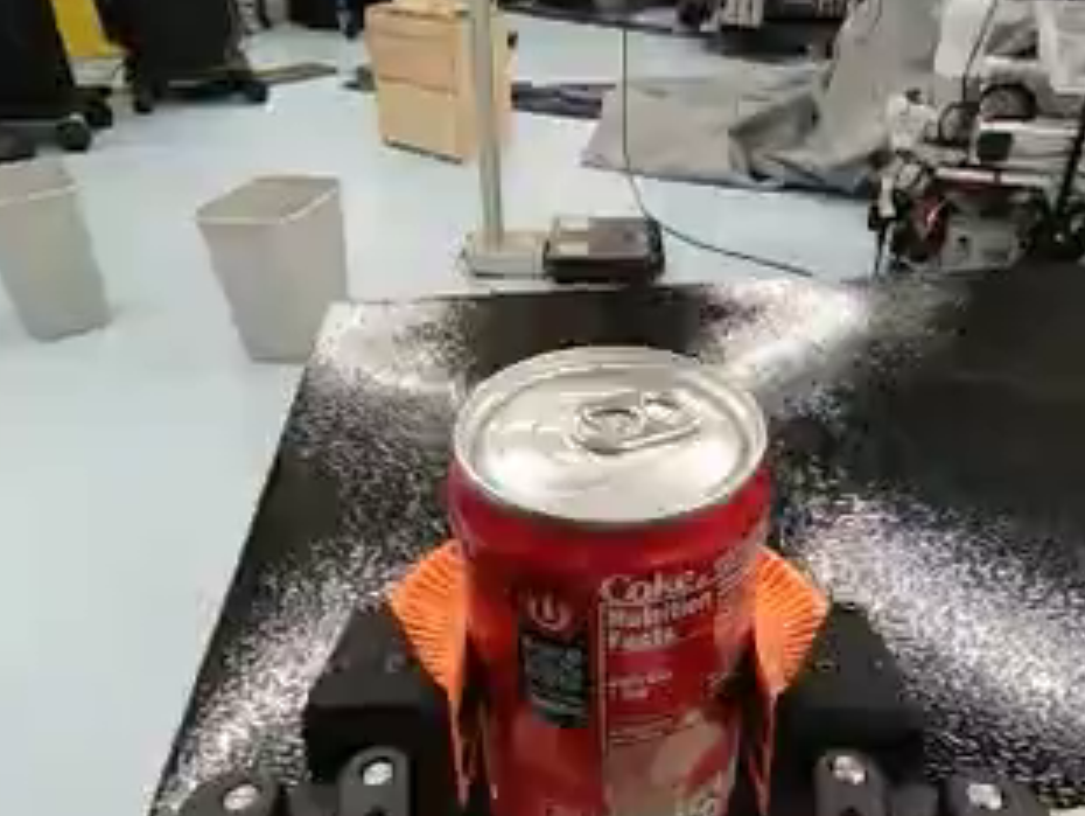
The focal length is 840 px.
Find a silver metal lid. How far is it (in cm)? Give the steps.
Pixel: (600, 436)
Edge pixels: (456, 436), (764, 436)
Span in pixels = 764 - 456 = 308 px
Actual span ≈ 5.6 cm
Depth = focal length · actual span / span in pixels = 840 · 5.6 / 308 = 15.3 cm
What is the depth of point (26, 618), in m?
1.325
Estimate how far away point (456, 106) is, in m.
3.318
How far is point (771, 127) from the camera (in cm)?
361.8
